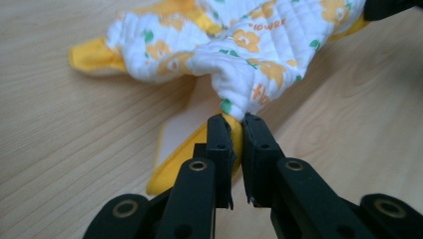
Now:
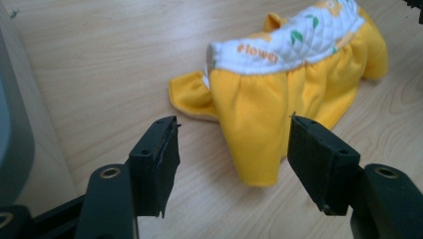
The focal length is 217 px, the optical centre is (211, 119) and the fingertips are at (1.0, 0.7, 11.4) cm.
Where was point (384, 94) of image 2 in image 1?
[336, 78]
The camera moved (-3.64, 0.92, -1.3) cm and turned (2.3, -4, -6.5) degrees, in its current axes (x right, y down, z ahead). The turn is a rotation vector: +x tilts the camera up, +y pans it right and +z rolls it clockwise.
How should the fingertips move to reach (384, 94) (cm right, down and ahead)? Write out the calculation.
Match in image 1: (336, 78)
Lens distortion: small
Without the rotation = (336, 78) rotated by (-2.3, 4, 6.5) degrees = (360, 101)
Disparity in x = 360 - 384 = -24 px
Pixels from centre = 360 - 211 = 149 px
Depth = (focal length · move right - pixels from centre · move ahead) / disparity = (217 · (-3.64) - 149 · (-1.3)) / (-24) = (-789.88 - (-193.7)) / (-24) = -596.18 / (-24) = 24.8 cm
Right of the camera ≈ 20.0 cm
Down from the camera ≈ -3.0 cm
Offset = (right, down, depth) - fingertips = (20.0, -3.0, 24.8) - (1.0, 0.7, 11.4) = (19.0, -3.7, 13.4) cm
Would the fingertips close on that exact spot? no
